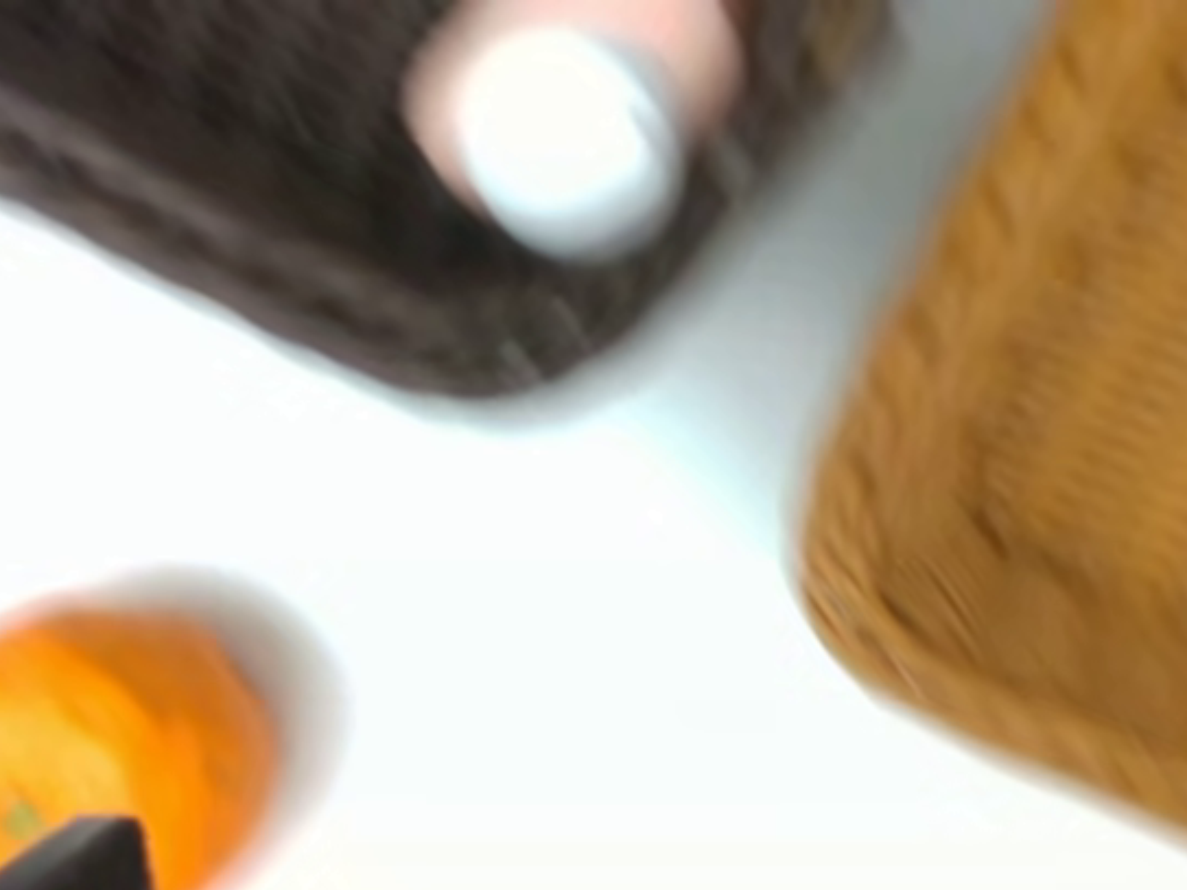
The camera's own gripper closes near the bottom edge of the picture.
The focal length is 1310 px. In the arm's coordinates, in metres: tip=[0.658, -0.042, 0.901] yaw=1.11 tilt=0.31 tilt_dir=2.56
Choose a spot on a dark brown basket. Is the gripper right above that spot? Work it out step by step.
Dark brown basket: at (202, 197)
Where the gripper would land: (621, 612)
Error right in the image: about -0.065 m
Error up in the image: about 0.074 m
Image right, in the arm's axes = (cos(yaw), sin(yaw)) = (cos(1.11), sin(1.11)) = (0.445, 0.896)
Image up, in the arm's axes = (-sin(yaw), cos(yaw)) = (-0.896, 0.445)
Move = error right * image right + error up * image up = -0.065 * (0.445, 0.896) + 0.074 * (-0.896, 0.445) = (-0.095, -0.025) m
New position = tip + move = (0.658, -0.042) + (-0.095, -0.025) = (0.563, -0.067) m
Distance to move = sqrt((-0.095)^2 + (-0.025)^2) = 0.098 m
Lined up (within 0.02 m)? 0.098 >= 0.02, so no
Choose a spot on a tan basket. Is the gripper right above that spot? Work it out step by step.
Tan basket: at (1074, 484)
Where the gripper would land: (621, 612)
Error right in the image: about 0.095 m
Error up in the image: about 0.026 m
Image right, in the arm's axes = (cos(yaw), sin(yaw)) = (cos(1.11), sin(1.11)) = (0.445, 0.896)
Image up, in the arm's axes = (-sin(yaw), cos(yaw)) = (-0.896, 0.445)
Move = error right * image right + error up * image up = 0.095 * (0.445, 0.896) + 0.026 * (-0.896, 0.445) = (0.019, 0.097) m
New position = tip + move = (0.658, -0.042) + (0.019, 0.097) = (0.677, 0.055) m
Distance to move = sqrt(0.019^2 + 0.097^2) = 0.099 m
Lined up (within 0.02 m)? 0.099 >= 0.02, so no
